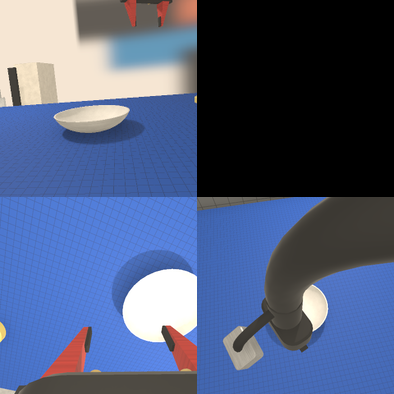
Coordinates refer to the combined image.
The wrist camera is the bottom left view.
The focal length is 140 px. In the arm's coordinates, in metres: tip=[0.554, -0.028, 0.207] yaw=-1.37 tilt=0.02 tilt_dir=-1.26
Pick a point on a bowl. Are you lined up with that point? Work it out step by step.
Bowl: pixel (165, 304)
Spot straight below the gripper: (114, 262)
Gap right in the image ≈ 0.118 m
Gap up in the image ≈ -0.101 m
Image right, in the arm's axes = (cos(yaw), sin(yaw)) = (cos(-1.37), sin(-1.37)) = (0.199, -0.980)
Image up, in the arm's axes = (-sin(yaw), cos(yaw)) = (0.980, 0.199)
Move = gap right * image right + gap up * image up = 0.118 * (0.199, -0.980) + (-0.101) * (0.980, 0.199) = (-0.075, -0.136) m
Target = tip + move = (0.554, -0.028) + (-0.075, -0.136) = (0.479, -0.164) m
Length of the move = sqrt((-0.075)^2 + (-0.136)^2) = 0.155 m
Lined up (within 0.02 m)? 0.155 >= 0.02, so no
